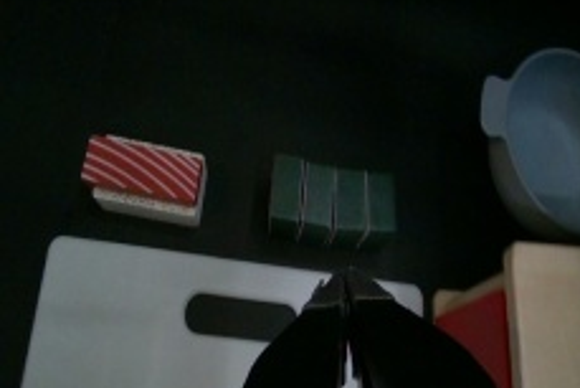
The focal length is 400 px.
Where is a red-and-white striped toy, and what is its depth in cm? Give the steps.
Location: (150, 171)
Edges: (82, 166), (203, 192)
Size in the image = √((203 - 82)² + (192 - 166)²) = 124 px
Physical size ≈ 8.0 cm
Depth = focal length · physical size / size in the image = 400 · 8.0 / 124 = 25.8 cm
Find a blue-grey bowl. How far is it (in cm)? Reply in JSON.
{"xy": [571, 135], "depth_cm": 34.0}
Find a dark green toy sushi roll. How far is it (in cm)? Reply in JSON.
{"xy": [335, 196], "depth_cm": 28.0}
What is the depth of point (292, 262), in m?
0.307
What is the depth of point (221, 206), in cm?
30.6
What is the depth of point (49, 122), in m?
0.298
